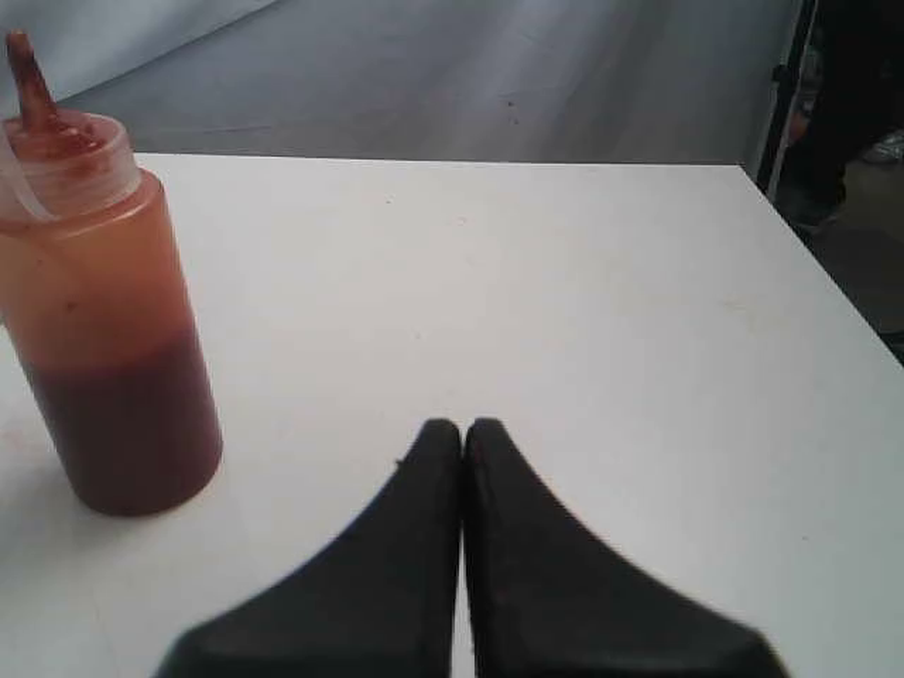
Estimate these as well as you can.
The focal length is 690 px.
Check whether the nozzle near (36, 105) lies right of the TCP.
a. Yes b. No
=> b
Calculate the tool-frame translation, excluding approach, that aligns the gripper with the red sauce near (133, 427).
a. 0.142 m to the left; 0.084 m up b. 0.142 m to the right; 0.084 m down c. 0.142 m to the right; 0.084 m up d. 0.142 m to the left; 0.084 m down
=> d
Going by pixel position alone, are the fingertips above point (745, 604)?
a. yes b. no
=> a
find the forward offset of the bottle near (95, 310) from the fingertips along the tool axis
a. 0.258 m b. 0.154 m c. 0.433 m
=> b
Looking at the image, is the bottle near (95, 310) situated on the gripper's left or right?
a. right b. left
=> b
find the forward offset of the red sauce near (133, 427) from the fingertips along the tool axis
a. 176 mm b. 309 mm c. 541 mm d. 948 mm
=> a
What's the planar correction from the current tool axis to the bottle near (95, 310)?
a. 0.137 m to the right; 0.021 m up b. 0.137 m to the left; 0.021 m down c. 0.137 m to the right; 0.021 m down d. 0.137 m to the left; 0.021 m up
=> b
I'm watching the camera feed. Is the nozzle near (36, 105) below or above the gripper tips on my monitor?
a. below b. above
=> b
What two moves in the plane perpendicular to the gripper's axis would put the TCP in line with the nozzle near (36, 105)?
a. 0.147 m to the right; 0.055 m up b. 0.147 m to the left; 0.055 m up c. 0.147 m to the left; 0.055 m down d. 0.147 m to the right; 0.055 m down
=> b
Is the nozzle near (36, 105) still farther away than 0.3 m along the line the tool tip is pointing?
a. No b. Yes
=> a
